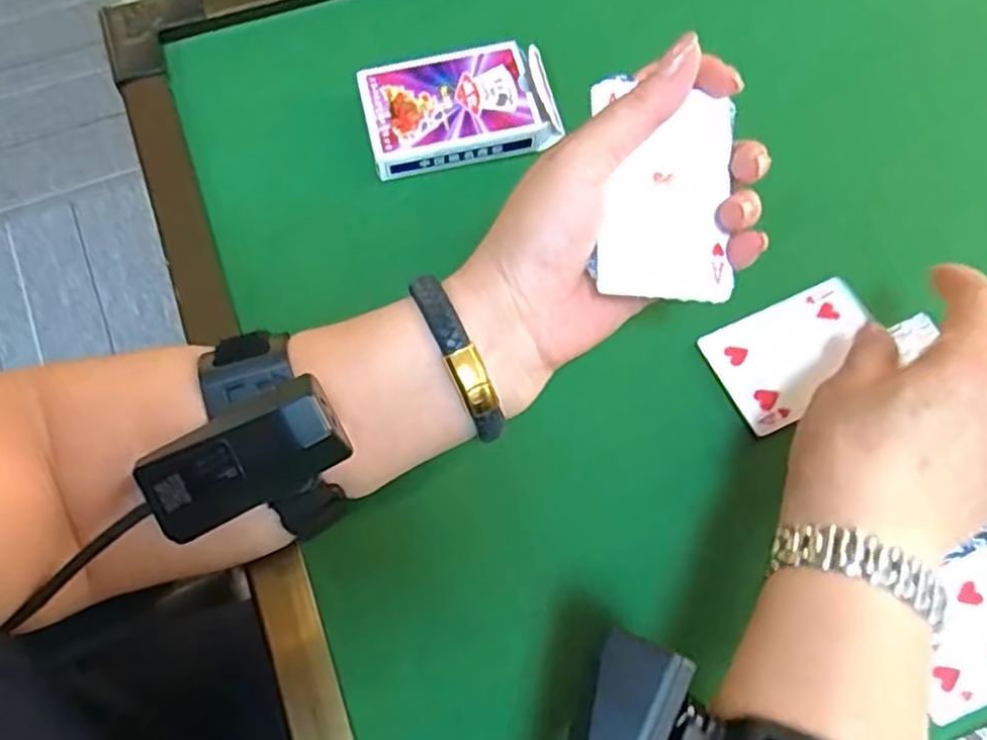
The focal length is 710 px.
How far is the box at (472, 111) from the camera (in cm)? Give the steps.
Edges: (366, 128), (552, 90)
Real size ≈ 10.4 cm
Apparent size = √((552 − 366)² + (128 − 90)²) = 190 px
Distance = focal length × real size / apparent size = 710 × 10.4 / 190 = 38.9 cm
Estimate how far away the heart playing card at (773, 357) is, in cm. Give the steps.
Edges: (722, 387), (870, 318)
Real size ≈ 8.2 cm
Apparent size = √((870 − 722)² + (387 − 318)²) = 163 px
Distance = focal length × real size / apparent size = 710 × 8.2 / 163 = 35.7 cm
